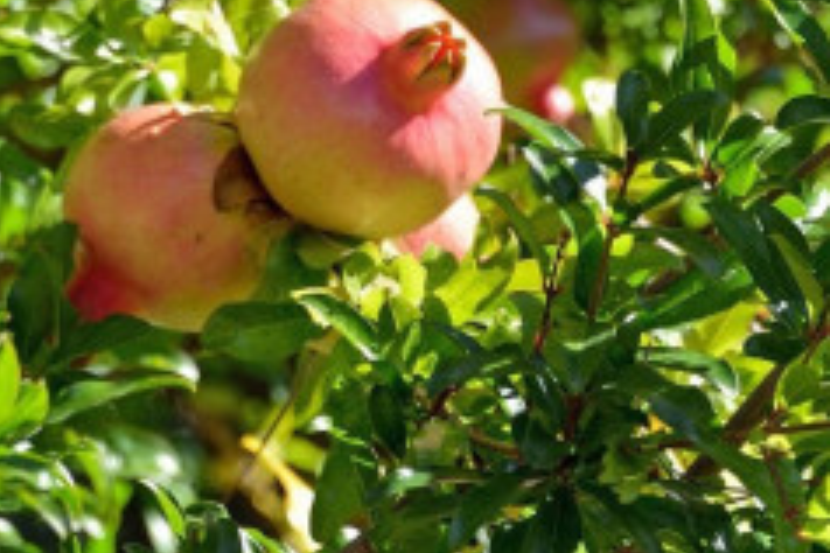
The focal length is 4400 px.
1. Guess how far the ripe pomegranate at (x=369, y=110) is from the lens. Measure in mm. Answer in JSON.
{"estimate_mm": 1253}
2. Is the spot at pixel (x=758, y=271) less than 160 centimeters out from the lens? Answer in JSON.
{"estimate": true}
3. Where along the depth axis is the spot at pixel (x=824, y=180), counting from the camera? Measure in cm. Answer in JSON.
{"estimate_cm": 119.6}
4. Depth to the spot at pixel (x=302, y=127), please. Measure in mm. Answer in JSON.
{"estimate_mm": 1252}
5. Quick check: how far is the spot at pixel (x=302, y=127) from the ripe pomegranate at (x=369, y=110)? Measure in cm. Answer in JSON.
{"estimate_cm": 2.0}
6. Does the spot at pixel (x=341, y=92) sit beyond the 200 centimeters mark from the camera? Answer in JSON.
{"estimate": false}
